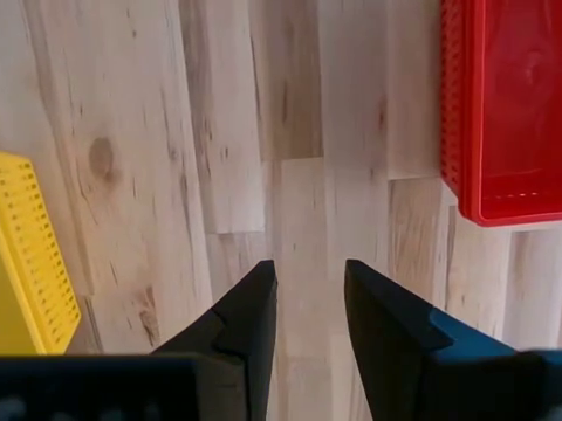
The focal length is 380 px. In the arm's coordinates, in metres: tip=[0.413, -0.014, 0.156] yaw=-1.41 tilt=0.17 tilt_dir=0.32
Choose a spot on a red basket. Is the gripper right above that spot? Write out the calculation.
Red basket: at (545, 57)
Going straight down, the gripper lands at: (298, 194)
Error right in the picture ≈ 0.158 m
Error up in the picture ≈ 0.092 m
Picture right, in the arm's axes = (cos(yaw), sin(yaw)) = (cos(-1.41), sin(-1.41)) = (0.160, -0.987)
Picture up, in the arm's axes = (-sin(yaw), cos(yaw)) = (0.987, 0.160)
Move = error right × picture right + error up × picture up = 0.158 × (0.160, -0.987) + 0.092 × (0.987, 0.160) = (0.116, -0.141) m
Target = tip + move = (0.413, -0.014) + (0.116, -0.141) = (0.529, -0.155) m
Distance to move = √(0.116² + (-0.141)²) = 0.183 m
Lined up (within 0.02 m)? 0.183 ≥ 0.02, so no
